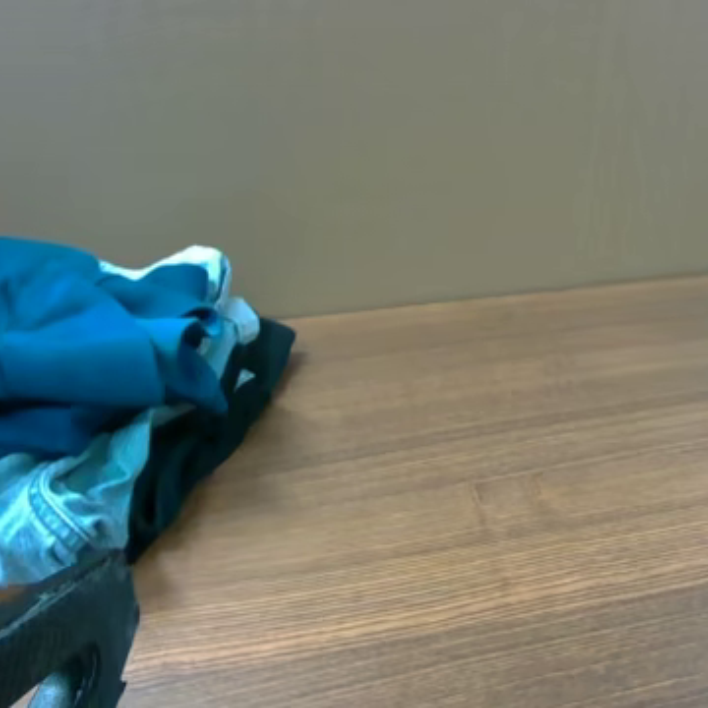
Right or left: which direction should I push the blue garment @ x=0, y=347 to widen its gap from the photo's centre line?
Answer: left
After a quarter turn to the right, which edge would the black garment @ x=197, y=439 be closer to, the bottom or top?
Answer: top
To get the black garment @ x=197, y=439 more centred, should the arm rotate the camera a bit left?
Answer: yes
